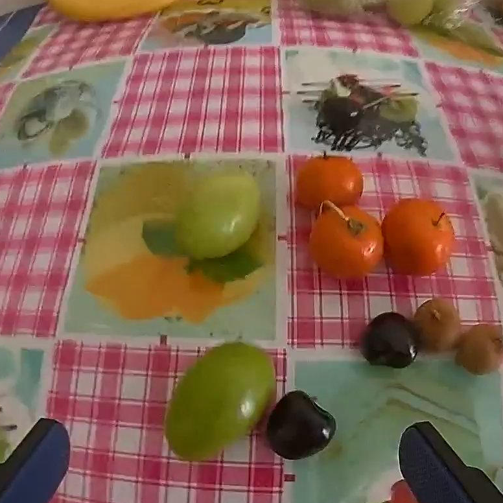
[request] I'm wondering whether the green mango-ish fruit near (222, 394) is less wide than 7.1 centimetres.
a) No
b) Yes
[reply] b
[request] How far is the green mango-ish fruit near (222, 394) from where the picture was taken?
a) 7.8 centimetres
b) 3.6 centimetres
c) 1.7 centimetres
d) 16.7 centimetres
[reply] d
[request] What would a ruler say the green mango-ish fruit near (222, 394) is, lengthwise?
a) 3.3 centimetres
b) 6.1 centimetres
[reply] b
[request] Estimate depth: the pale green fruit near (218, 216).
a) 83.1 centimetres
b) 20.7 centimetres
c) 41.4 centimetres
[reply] b
